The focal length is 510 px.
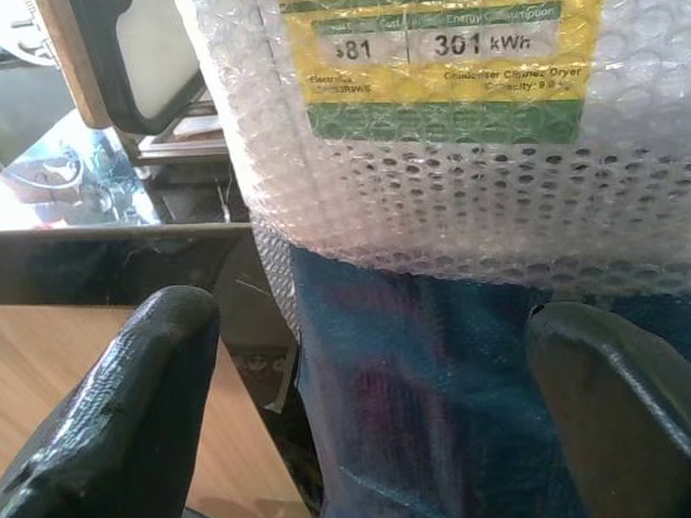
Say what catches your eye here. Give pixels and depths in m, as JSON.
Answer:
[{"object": "yellow energy label", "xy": [445, 51], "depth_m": 0.137}]

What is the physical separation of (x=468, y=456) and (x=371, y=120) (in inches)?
8.17

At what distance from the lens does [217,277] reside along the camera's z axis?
16.40 inches

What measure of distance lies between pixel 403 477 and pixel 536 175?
0.815 feet

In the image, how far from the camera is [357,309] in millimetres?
261

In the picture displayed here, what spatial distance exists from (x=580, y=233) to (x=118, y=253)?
0.370m

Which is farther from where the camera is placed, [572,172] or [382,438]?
[382,438]

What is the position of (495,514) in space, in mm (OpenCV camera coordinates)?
(89, 153, 305)

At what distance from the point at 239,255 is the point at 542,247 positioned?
0.264 metres

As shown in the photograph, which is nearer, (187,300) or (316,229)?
(187,300)

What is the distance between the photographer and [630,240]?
0.166 meters

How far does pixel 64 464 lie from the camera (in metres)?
0.054

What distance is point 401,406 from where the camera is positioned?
0.958 ft

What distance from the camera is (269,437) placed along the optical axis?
61.9 cm

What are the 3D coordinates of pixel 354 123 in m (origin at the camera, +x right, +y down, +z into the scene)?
(0.003, -0.044, 0.164)

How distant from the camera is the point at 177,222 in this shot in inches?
15.65

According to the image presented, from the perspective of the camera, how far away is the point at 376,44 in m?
0.142

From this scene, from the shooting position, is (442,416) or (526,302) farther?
(442,416)
